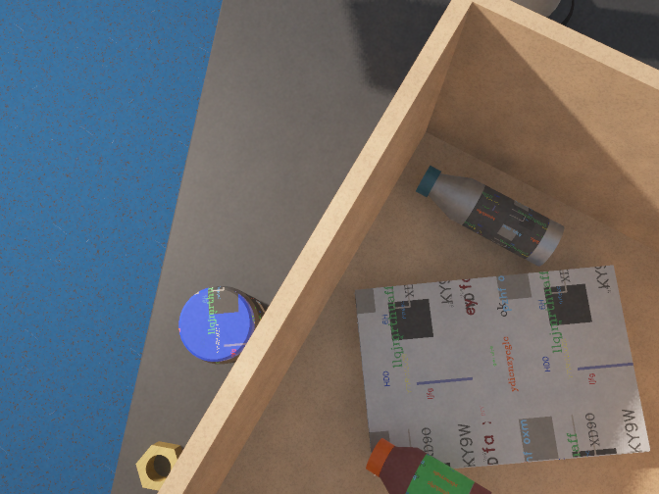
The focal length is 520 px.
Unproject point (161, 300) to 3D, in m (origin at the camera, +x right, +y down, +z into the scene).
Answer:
(-0.175, 0.056, 0.543)

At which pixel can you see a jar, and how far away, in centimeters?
[220,323], 43.1 centimeters

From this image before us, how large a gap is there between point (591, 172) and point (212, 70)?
0.41 meters

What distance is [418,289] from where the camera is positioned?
1.655ft

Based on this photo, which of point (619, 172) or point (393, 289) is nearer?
point (619, 172)

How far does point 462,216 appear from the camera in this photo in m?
0.51

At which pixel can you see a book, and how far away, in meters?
[501, 368], 0.488 meters

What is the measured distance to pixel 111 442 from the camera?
1.15 metres

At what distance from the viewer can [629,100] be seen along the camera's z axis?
35.7 centimetres

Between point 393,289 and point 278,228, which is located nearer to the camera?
point 393,289

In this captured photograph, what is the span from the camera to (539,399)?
0.48 metres

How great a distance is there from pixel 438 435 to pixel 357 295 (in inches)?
5.83

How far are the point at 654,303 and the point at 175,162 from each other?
1059 millimetres

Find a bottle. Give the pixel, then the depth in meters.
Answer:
(492,215), 0.498 meters

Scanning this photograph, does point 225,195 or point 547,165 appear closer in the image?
point 547,165

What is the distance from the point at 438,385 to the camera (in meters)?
0.49

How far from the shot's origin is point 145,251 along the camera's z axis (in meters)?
1.23

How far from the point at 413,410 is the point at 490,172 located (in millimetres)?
258

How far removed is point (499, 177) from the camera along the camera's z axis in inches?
21.69

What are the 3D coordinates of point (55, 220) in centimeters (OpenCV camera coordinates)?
(-66.1, -6.5, 125.5)
